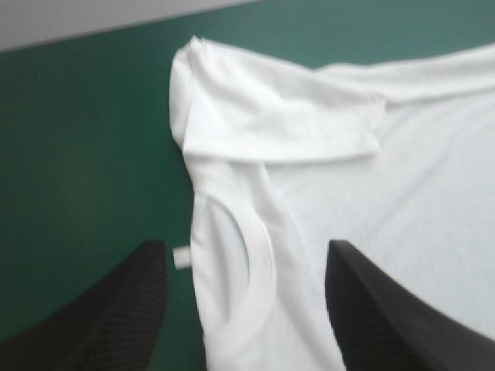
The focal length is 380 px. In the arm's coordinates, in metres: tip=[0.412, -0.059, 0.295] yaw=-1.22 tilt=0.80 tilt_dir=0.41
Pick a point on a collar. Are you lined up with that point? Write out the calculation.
Collar: pixel (251, 287)
Going straight down, the gripper lands at: (265, 314)
Gap right in the picture ≈ -0.010 m
Gap up in the picture ≈ 0.022 m
Picture right, in the arm's axes = (cos(yaw), sin(yaw)) = (cos(-1.22), sin(-1.22)) = (0.344, -0.939)
Picture up, in the arm's axes = (-sin(yaw), cos(yaw)) = (0.939, 0.344)
Move = gap right * picture right + gap up * picture up = -0.010 * (0.344, -0.939) + 0.022 * (0.939, 0.344) = (0.017, 0.017) m
Target = tip + move = (0.412, -0.059) + (0.017, 0.017) = (0.429, -0.042) m
Length of the move = sqrt(0.017^2 + 0.017^2) = 0.024 m
Lined up (within 0.02 m)? 0.024 >= 0.02, so no
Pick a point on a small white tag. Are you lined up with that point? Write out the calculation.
Small white tag: pixel (182, 257)
Going straight down, the gripper lands at: (265, 314)
Gap right in the picture ≈ -0.072 m
Gap up in the picture ≈ 0.049 m
Picture right, in the arm's axes = (cos(yaw), sin(yaw)) = (cos(-1.22), sin(-1.22)) = (0.344, -0.939)
Picture up, in the arm's axes = (-sin(yaw), cos(yaw)) = (0.939, 0.344)
Move = gap right * picture right + gap up * picture up = -0.072 * (0.344, -0.939) + 0.049 * (0.939, 0.344) = (0.021, 0.084) m
Target = tip + move = (0.412, -0.059) + (0.021, 0.084) = (0.433, 0.025) m
Length of the move = sqrt(0.021^2 + 0.084^2) = 0.087 m
Lined up (within 0.02 m)? 0.087 >= 0.02, so no
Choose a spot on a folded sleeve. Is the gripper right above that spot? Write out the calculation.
Folded sleeve: pixel (271, 108)
Going straight down, the gripper lands at: (265, 314)
Gap right in the picture ≈ 0.015 m
Gap up in the picture ≈ 0.186 m
Picture right, in the arm's axes = (cos(yaw), sin(yaw)) = (cos(-1.22), sin(-1.22)) = (0.344, -0.939)
Picture up, in the arm's axes = (-sin(yaw), cos(yaw)) = (0.939, 0.344)
Move = gap right * picture right + gap up * picture up = 0.015 * (0.344, -0.939) + 0.186 * (0.939, 0.344) = (0.180, 0.050) m
Target = tip + move = (0.412, -0.059) + (0.180, 0.050) = (0.592, -0.009) m
Length of the move = sqrt(0.180^2 + 0.050^2) = 0.187 m
Lined up (within 0.02 m)? 0.187 >= 0.02, so no
